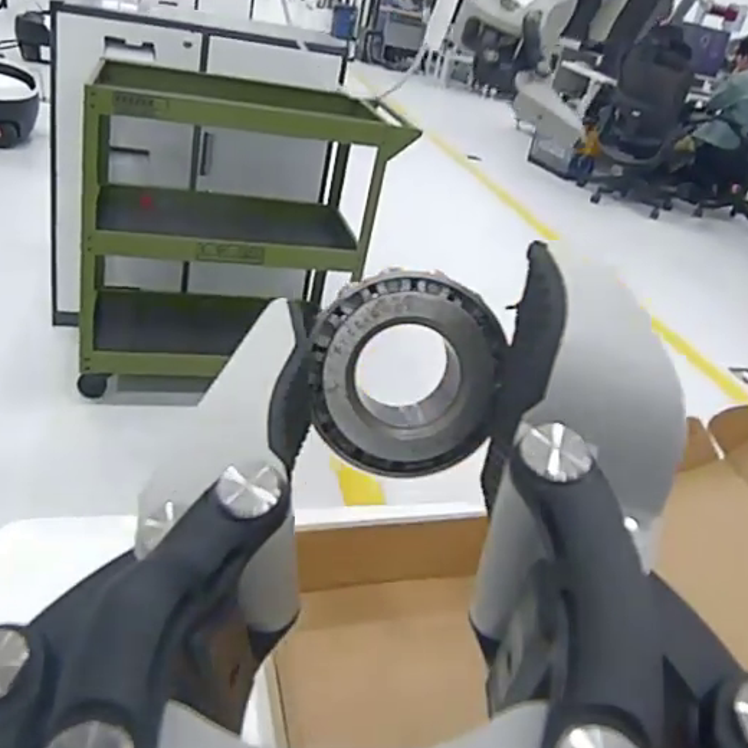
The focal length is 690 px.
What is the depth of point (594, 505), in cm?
7.9
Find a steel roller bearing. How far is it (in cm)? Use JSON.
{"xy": [427, 435], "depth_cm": 12.3}
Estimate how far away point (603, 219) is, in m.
3.624
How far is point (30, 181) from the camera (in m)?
2.900
